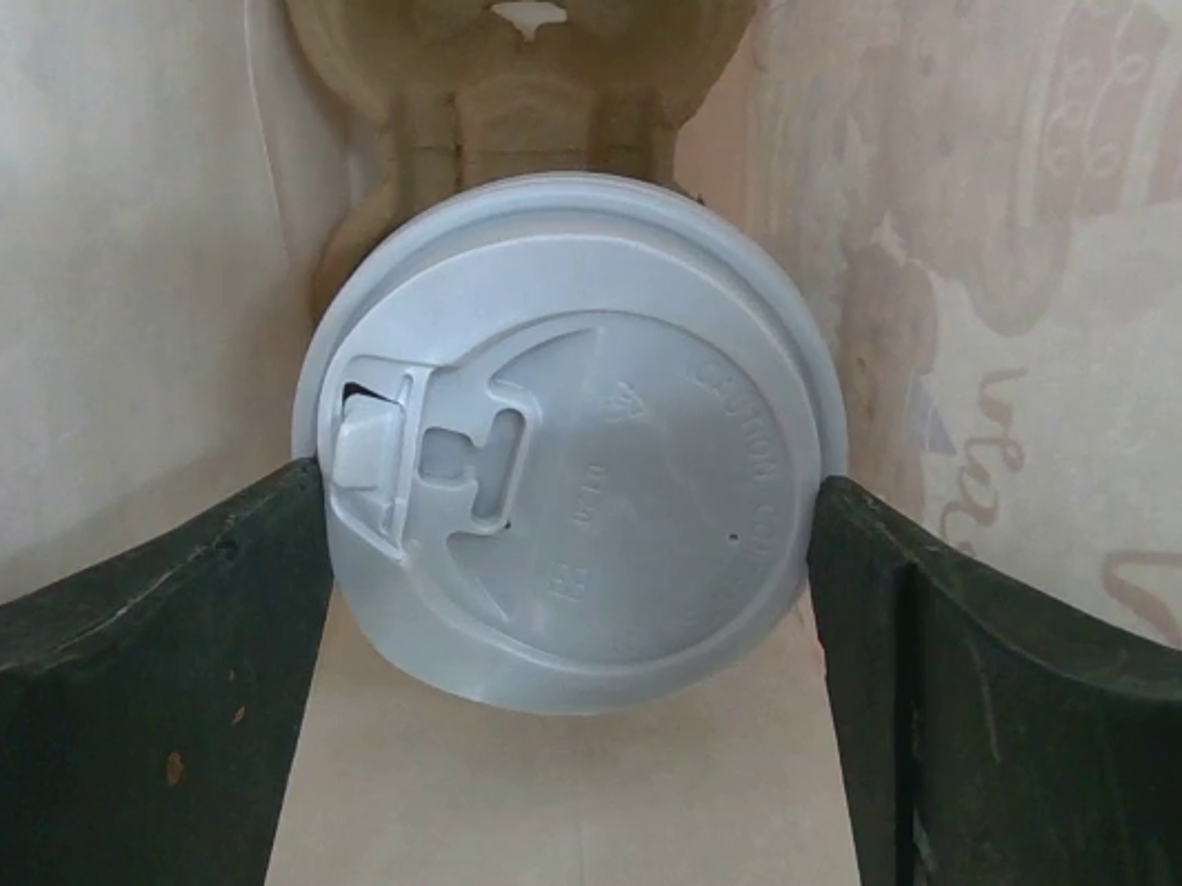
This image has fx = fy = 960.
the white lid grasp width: 77 mm.
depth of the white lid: 139 mm.
